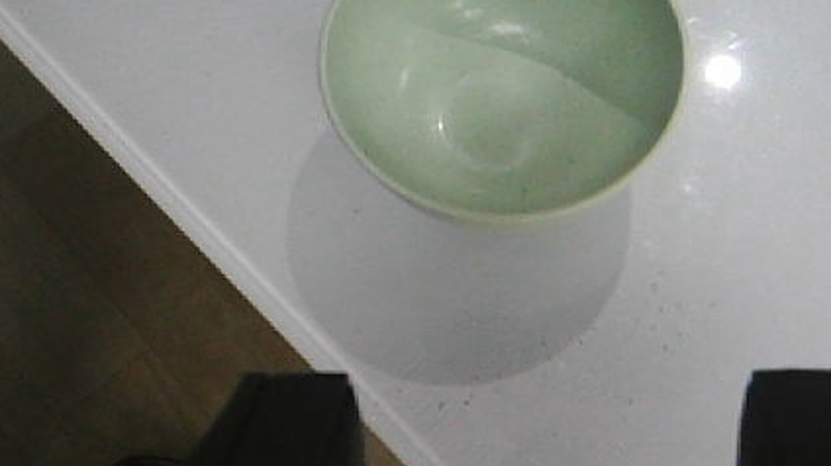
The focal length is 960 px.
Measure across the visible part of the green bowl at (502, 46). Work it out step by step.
Actual size ≈ 12.7 cm
Edges: (320, 63), (683, 63)
Apparent size = 683 − 320 = 363 px
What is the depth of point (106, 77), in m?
0.406
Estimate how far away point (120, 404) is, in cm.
102.9
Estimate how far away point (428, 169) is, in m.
0.369
